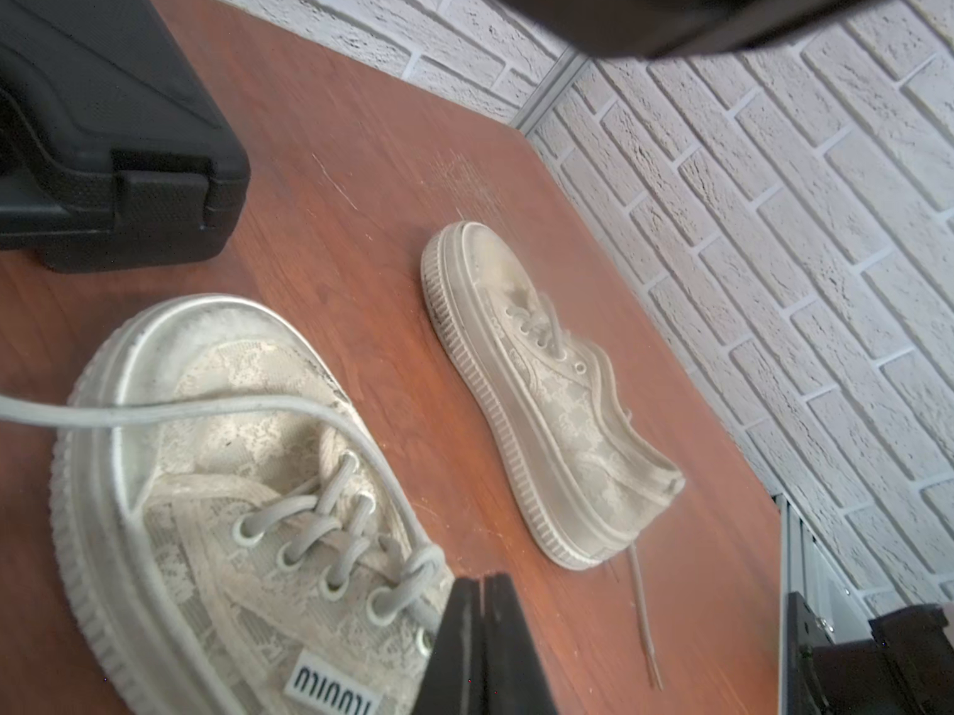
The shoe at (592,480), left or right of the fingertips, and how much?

right 6.1 centimetres

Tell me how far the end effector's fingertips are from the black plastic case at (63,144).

18.3 centimetres

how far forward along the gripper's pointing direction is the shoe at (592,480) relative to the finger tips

12.0 centimetres

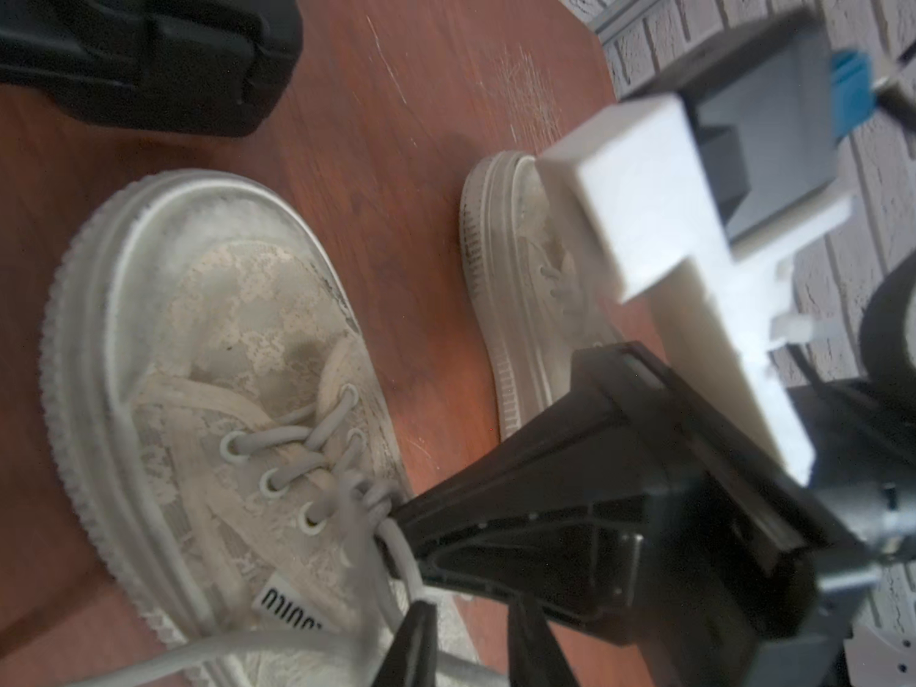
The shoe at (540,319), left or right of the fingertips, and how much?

right 4.1 centimetres

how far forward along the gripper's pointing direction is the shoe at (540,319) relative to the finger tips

18.6 centimetres

